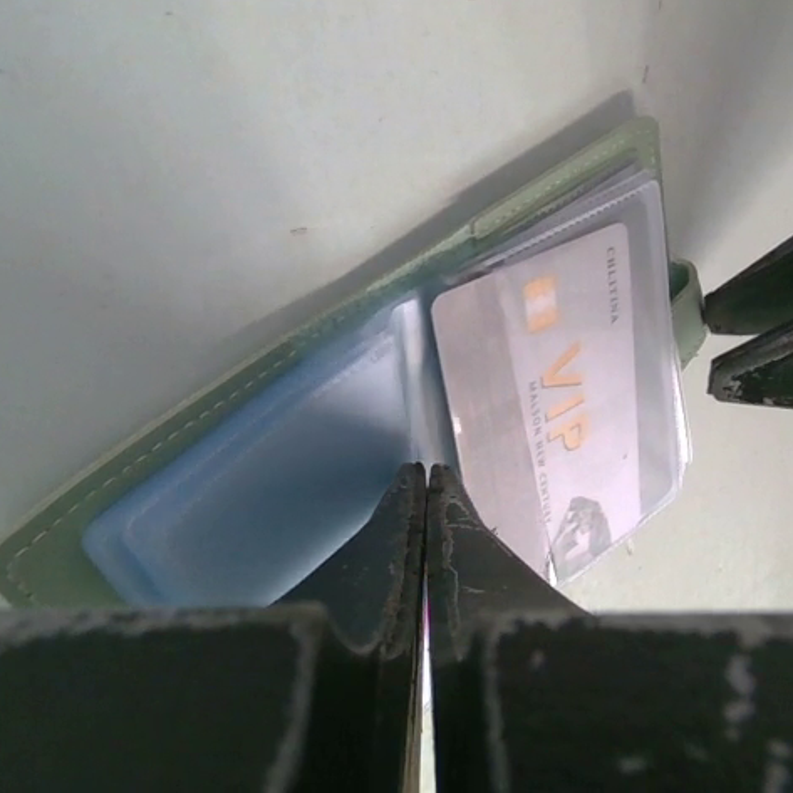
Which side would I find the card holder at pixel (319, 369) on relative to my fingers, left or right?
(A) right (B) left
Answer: B
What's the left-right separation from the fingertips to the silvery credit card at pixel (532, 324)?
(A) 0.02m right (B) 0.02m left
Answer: A
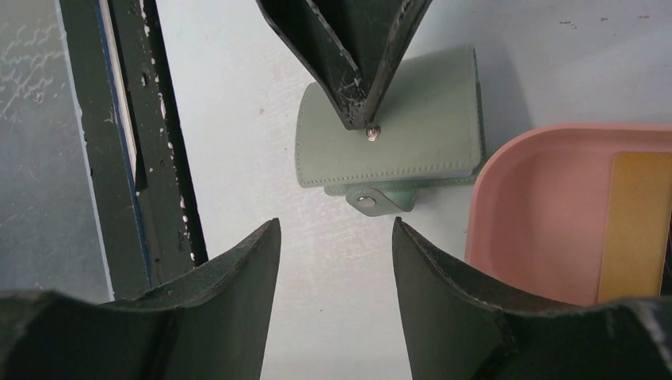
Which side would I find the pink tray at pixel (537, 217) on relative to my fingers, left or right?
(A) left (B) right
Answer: B
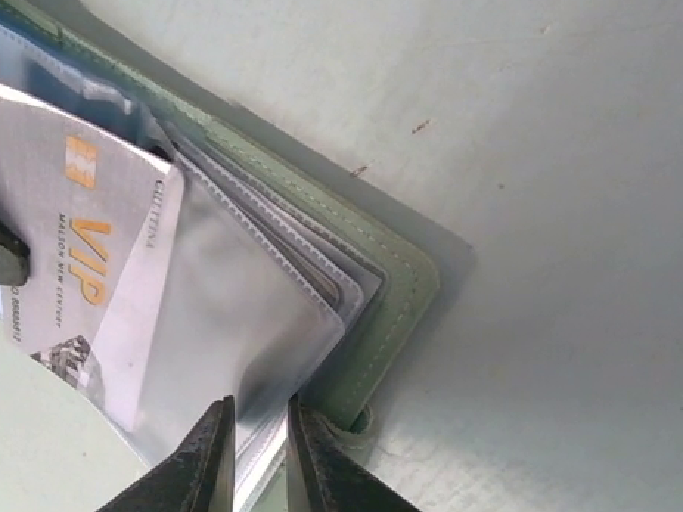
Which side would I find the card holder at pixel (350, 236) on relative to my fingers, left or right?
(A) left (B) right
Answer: B
